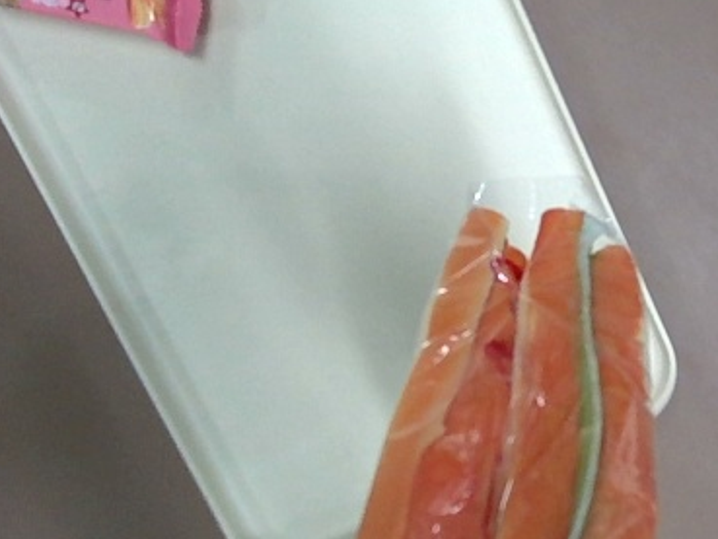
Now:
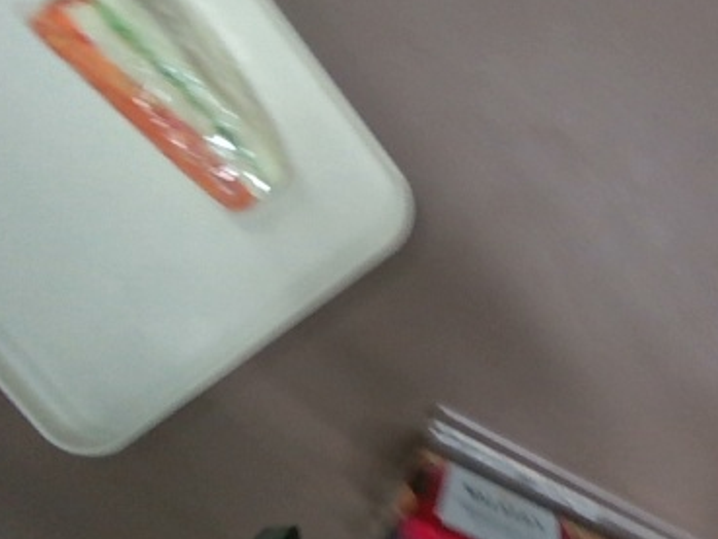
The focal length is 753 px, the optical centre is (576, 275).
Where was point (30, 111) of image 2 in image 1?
[292, 198]
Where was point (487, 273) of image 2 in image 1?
out of view
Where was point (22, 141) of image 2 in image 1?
[277, 227]
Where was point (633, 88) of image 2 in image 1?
out of view
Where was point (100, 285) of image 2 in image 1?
[322, 393]
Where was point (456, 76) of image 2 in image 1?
out of view
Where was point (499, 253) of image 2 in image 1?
out of view
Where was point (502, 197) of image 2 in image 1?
out of view
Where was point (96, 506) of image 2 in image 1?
out of view
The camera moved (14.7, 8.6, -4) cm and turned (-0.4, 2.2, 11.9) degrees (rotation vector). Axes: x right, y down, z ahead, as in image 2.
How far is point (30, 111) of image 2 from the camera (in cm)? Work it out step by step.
Same point in image 1: (292, 198)
Lens distortion: too large to triangulate
Depth ≈ 43.4 cm
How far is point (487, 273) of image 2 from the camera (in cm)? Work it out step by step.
Same point in image 1: out of view, so can't triangulate
Depth ≈ 47.1 cm
